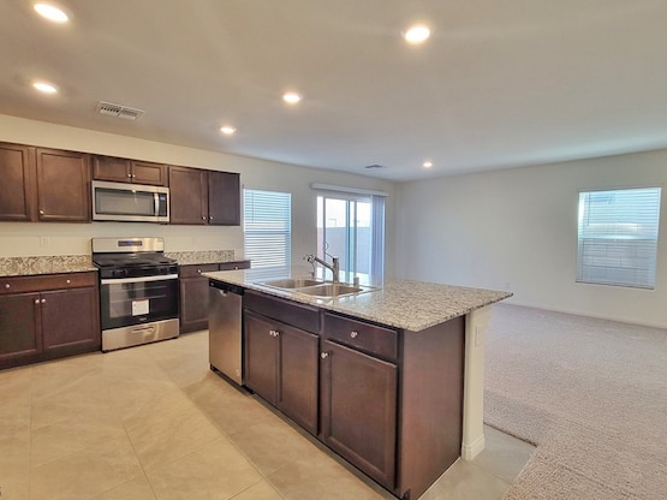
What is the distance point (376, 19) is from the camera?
180cm

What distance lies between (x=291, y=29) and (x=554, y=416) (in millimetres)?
3084

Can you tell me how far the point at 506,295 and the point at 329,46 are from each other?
1.86m

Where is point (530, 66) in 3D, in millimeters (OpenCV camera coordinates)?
(1315, -1230, 2352)

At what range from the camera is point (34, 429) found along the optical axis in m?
2.15

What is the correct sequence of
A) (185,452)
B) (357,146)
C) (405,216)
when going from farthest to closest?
(405,216)
(357,146)
(185,452)

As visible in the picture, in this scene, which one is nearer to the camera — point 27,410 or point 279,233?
point 27,410

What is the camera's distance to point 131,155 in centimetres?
400

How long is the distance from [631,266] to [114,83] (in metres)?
6.60

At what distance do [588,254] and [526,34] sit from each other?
4646mm

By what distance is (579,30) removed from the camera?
194cm

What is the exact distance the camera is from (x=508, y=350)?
386 cm

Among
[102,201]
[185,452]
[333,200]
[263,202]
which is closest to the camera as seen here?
[185,452]

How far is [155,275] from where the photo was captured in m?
3.81

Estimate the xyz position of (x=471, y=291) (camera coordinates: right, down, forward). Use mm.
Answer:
(904, 273, 2293)

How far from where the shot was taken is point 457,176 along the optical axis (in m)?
6.84

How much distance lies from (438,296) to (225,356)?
6.14 feet

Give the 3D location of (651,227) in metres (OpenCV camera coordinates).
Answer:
(4.36, -0.31, 4.90)

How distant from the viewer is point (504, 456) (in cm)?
209

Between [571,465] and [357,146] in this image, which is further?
[357,146]

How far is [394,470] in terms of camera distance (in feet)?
5.50

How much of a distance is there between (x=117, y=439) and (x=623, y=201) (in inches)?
259

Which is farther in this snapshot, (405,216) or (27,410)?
(405,216)
